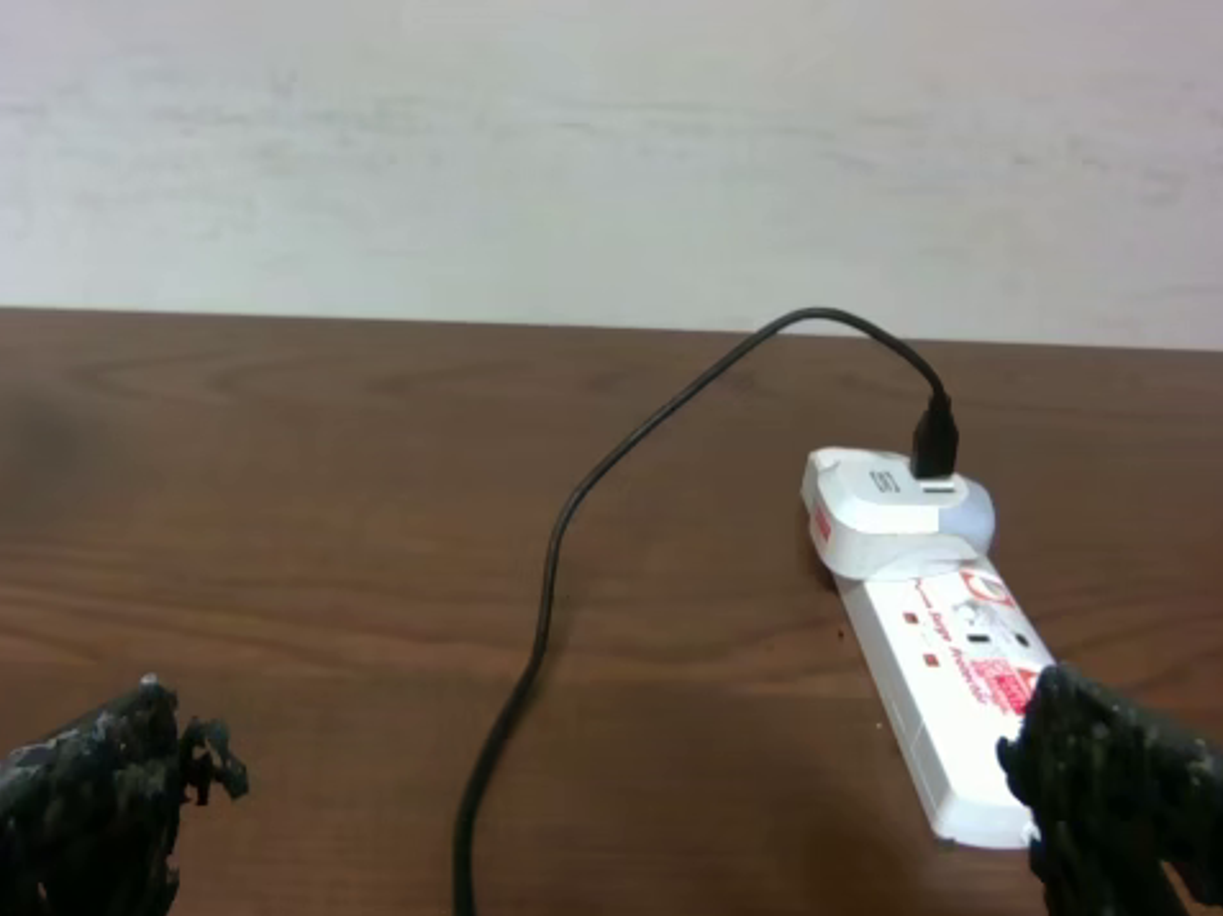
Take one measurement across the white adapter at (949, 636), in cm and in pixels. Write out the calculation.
Actual size ~ 6.7 cm
Edges: (869, 670), (1018, 608)
Apparent size = sqrt((1018 - 869)**2 + (670 - 608)**2) = 161 px
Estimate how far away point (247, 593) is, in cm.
36.6
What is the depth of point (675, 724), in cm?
30.9
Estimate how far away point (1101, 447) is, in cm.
49.6
